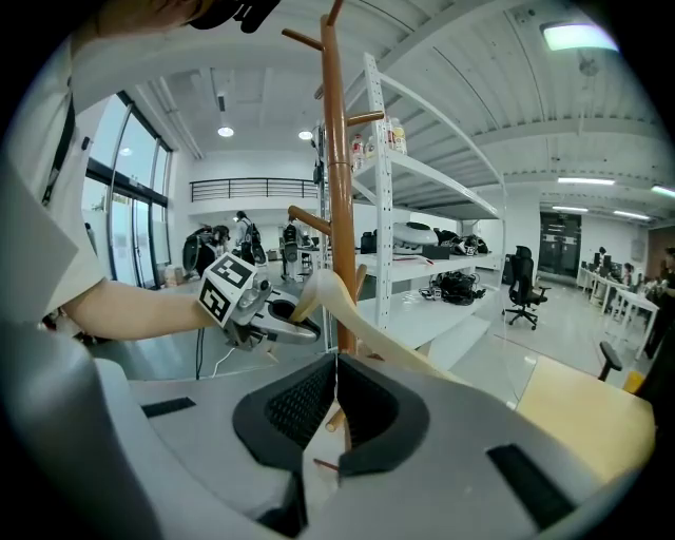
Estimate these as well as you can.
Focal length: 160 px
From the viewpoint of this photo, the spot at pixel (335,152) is 18 cm away.
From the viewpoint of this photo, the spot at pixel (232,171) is 388 cm away.
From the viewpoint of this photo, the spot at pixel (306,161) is 451 cm away.
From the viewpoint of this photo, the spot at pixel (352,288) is 22 cm away.
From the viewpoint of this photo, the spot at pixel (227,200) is 408 cm away.
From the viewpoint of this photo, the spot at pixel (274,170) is 430 cm away.
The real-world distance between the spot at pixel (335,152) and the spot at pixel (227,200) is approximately 561 cm.
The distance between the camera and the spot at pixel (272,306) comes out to 25 cm.
